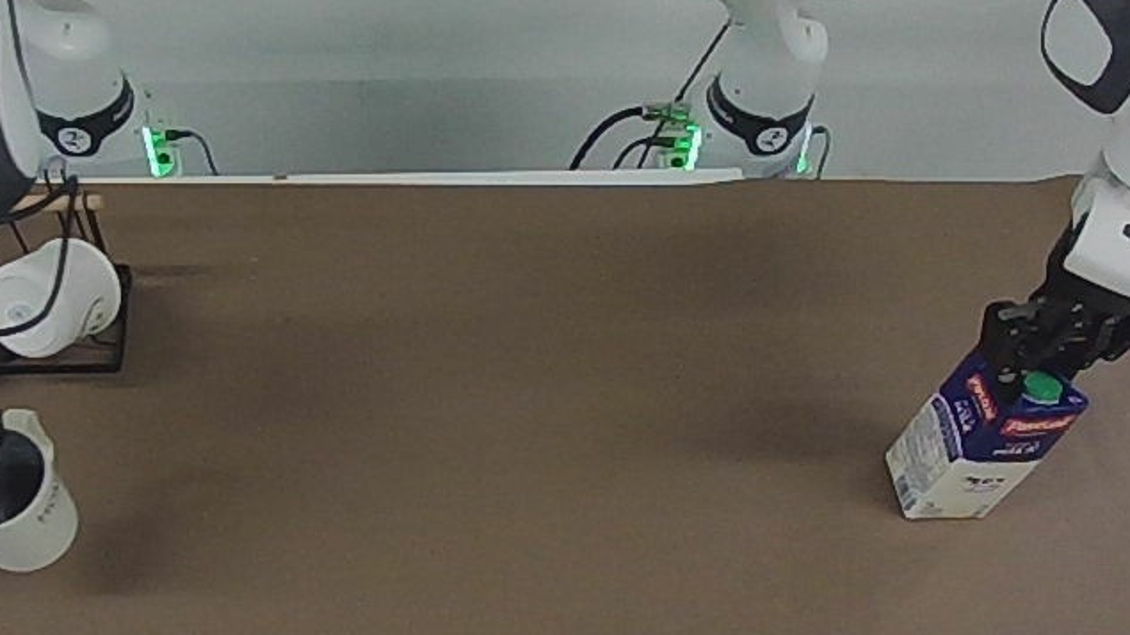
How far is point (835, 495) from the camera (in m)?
1.016
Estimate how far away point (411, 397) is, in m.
1.074
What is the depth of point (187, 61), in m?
1.843
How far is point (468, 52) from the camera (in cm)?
185.5
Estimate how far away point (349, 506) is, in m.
1.001
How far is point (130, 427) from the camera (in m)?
1.047
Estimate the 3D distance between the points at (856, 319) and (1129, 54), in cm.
48.4
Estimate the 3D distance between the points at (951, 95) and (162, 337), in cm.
155.6
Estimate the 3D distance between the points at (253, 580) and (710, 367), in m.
0.501
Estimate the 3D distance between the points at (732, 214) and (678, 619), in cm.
50.2
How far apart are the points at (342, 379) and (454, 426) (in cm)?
12.3
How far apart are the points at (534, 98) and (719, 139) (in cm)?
65.9
